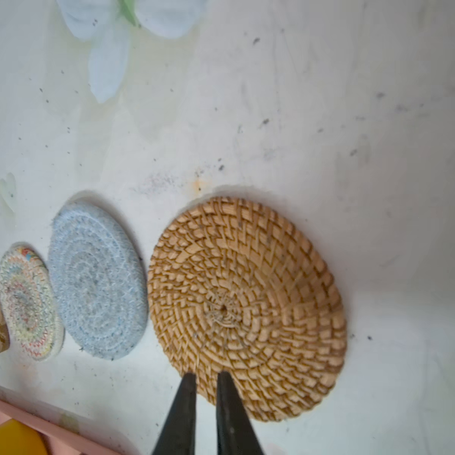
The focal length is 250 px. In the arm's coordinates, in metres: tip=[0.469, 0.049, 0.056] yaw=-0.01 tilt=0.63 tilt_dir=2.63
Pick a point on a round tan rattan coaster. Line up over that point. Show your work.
Round tan rattan coaster: pixel (246, 310)
Spot straight below the gripper: (244, 336)
Gap right in the picture ≈ 0.001 m
Gap up in the picture ≈ 0.013 m
Picture right, in the arm's axes = (cos(yaw), sin(yaw)) = (cos(-0.01), sin(-0.01)) = (1.000, -0.010)
Picture up, in the arm's axes = (-sin(yaw), cos(yaw)) = (0.010, 1.000)
Move = gap right × picture right + gap up × picture up = 0.001 × (1.000, -0.010) + 0.013 × (0.010, 1.000) = (0.001, 0.013) m
New position = tip + move = (0.469, 0.049) + (0.001, 0.013) = (0.470, 0.062) m
Length of the move = √(0.001² + 0.013²) = 0.013 m
Lined up before the move (within 0.02 m)? 0.013 < 0.02, so yes
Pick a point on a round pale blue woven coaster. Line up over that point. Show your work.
Round pale blue woven coaster: pixel (94, 266)
Spot straight below the gripper: (244, 336)
Gap right in the picture ≈ -0.110 m
Gap up in the picture ≈ 0.019 m
Picture right, in the arm's axes = (cos(yaw), sin(yaw)) = (cos(-0.01), sin(-0.01)) = (1.000, -0.010)
Picture up, in the arm's axes = (-sin(yaw), cos(yaw)) = (0.010, 1.000)
Move = gap right × picture right + gap up × picture up = -0.110 × (1.000, -0.010) + 0.019 × (0.010, 1.000) = (-0.110, 0.020) m
New position = tip + move = (0.469, 0.049) + (-0.110, 0.020) = (0.359, 0.069) m
Length of the move = √((-0.110)² + 0.020²) = 0.112 m
Lined up before the move (within 0.02 m)? 0.112 ≥ 0.02, so no
